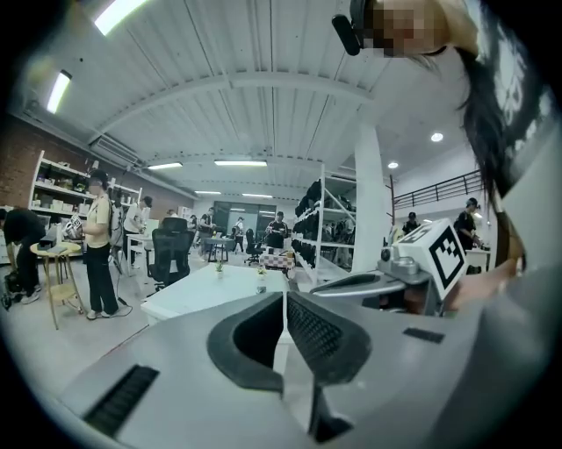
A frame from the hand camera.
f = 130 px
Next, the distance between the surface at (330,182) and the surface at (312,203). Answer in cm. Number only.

59

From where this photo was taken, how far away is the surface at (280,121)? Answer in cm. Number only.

188

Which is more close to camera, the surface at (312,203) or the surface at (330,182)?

surface at (330,182)

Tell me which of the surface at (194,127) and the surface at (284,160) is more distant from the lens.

surface at (284,160)

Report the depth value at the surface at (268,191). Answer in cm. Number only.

463

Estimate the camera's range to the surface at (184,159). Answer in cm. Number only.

291

